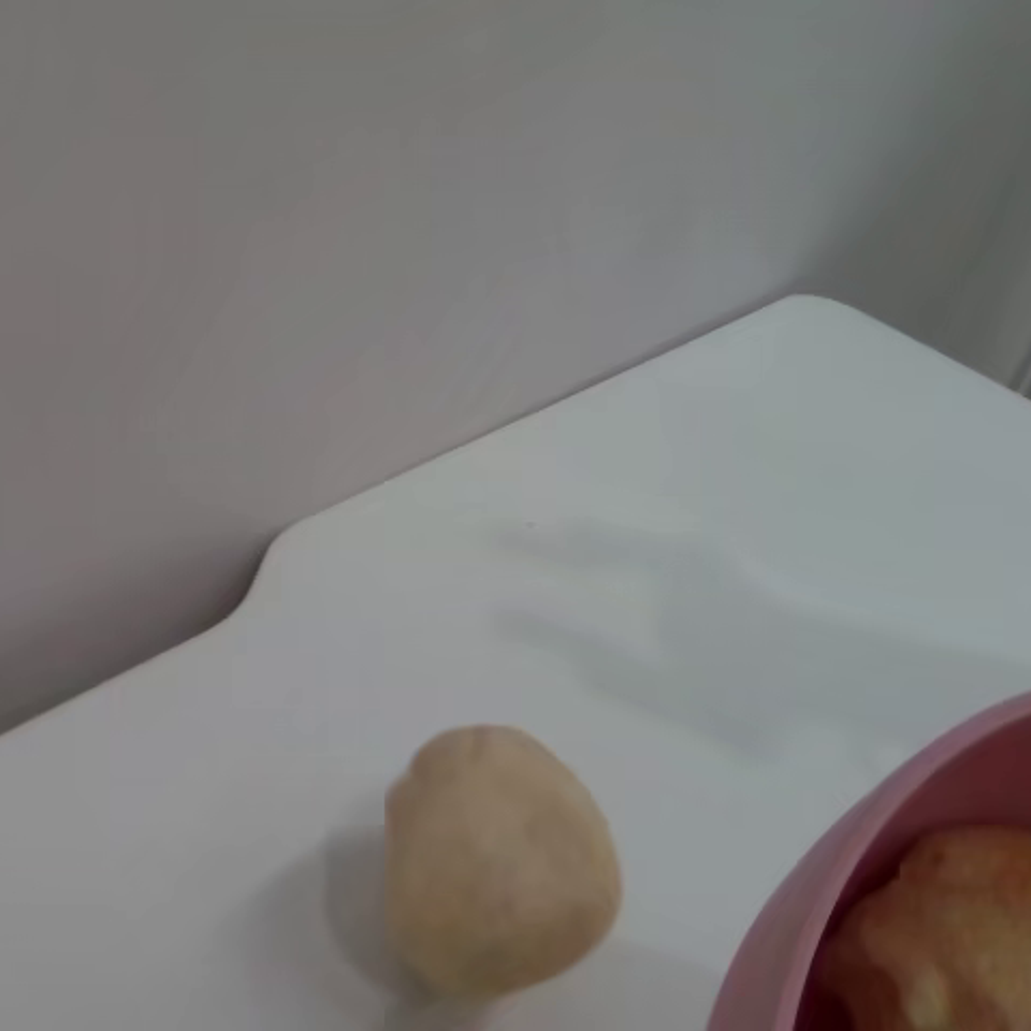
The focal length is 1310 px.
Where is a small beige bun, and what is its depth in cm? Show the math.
Location: (503, 862)
Edge pixels: (385, 862), (617, 862)
Size in the image = 617 - 385 = 232 px
Real size ≈ 5.4 cm
Distance = focal length · real size / size in the image = 1310 · 5.4 / 232 = 30.5 cm
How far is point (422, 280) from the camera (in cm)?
42.9
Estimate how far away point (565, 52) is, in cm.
41.7
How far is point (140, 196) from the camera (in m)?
0.321
